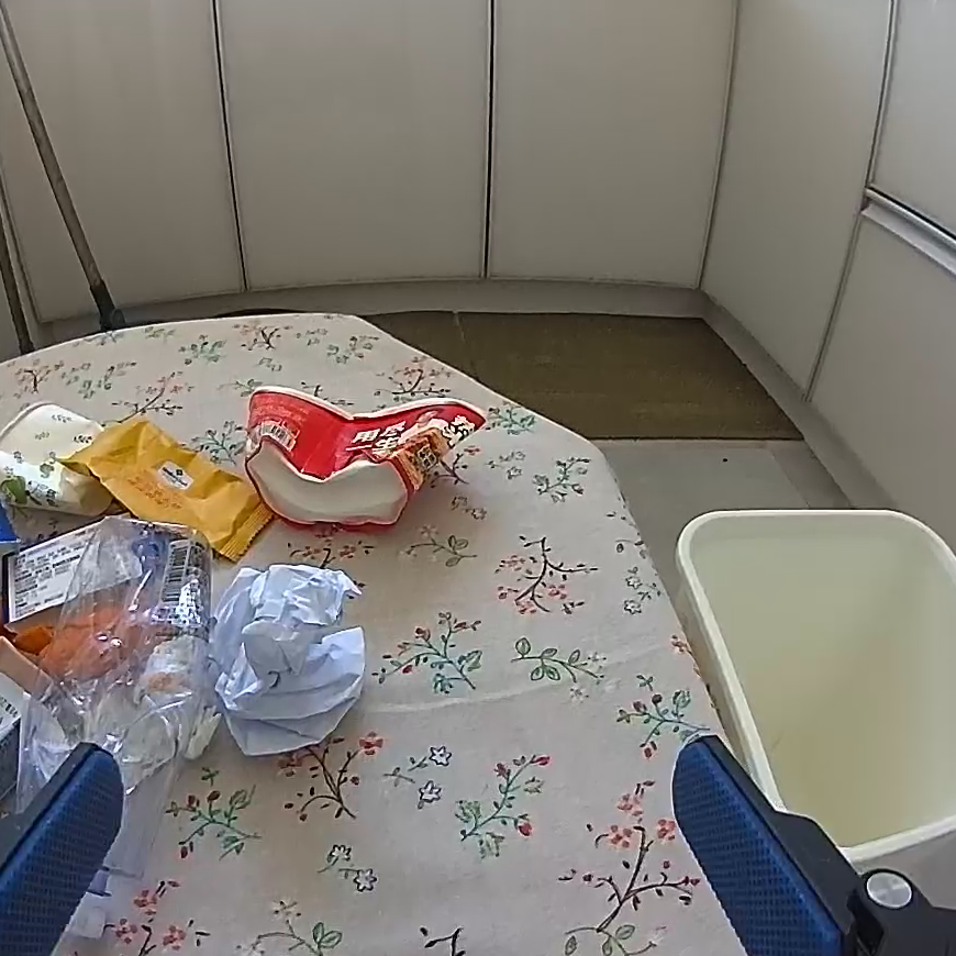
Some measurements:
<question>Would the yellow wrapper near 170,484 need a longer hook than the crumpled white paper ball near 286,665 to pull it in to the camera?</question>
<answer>yes</answer>
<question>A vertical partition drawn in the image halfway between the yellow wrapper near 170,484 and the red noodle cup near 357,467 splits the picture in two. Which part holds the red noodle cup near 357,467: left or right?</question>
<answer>right</answer>
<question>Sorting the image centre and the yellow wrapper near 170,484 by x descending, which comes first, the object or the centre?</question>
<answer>the centre</answer>
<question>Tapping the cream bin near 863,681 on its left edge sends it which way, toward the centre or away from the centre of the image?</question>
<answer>away from the centre</answer>
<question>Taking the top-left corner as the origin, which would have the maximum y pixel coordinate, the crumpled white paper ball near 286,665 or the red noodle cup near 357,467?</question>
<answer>the crumpled white paper ball</answer>
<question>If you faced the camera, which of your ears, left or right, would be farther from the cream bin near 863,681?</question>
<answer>right</answer>
